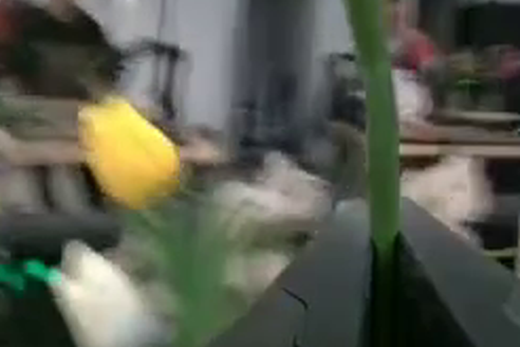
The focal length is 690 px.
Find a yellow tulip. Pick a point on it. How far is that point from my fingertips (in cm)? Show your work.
Where the fingertips would meet: at (382, 230), depth ≈ 11.0 cm
Yellow tulip: at (134, 159), depth ≈ 29.0 cm
Ahead = object depth - fingertip depth = 29.0 - 11.0 = 18.0 cm
Right of the fingertips ≈ -8.8 cm
Down from the fingertips ≈ 0.2 cm
Total distance = √(ahead² + right² + down²) = √(18.0² + (-8.8)² + 0.2²) = 20.0 cm
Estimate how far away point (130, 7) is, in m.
3.846
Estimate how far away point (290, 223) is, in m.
0.346
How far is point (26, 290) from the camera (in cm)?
264.3
